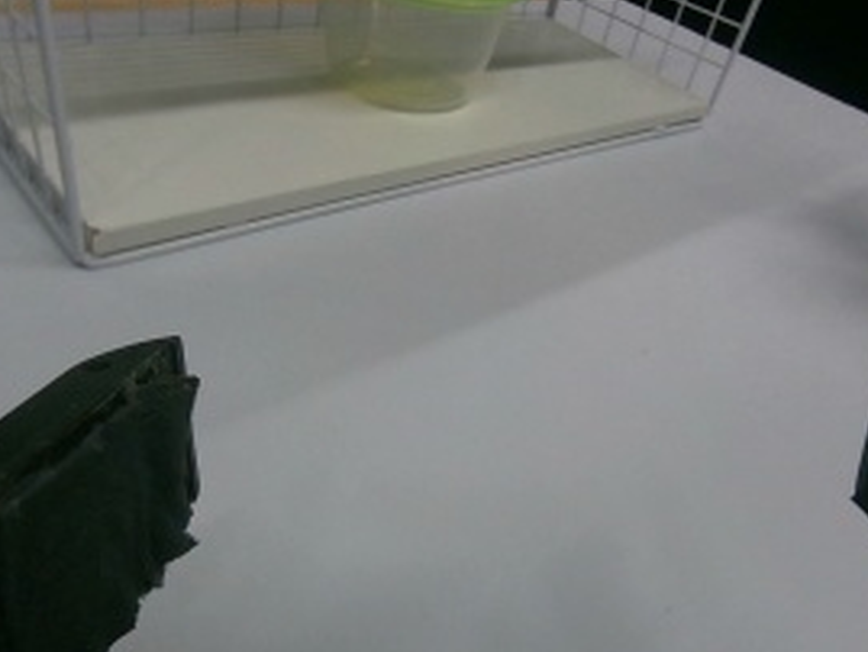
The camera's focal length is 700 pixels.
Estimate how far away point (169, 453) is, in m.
0.079
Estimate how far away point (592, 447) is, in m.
0.224
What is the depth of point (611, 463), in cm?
22.1
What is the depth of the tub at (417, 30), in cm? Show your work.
Physical span ≈ 8.2 cm
Edge pixels: (327, 35), (498, 35)
Span in pixels = 498 - 327 = 171 px
Depth = focal length × physical span / span in pixels = 700 × 8.2 / 171 = 33.6 cm
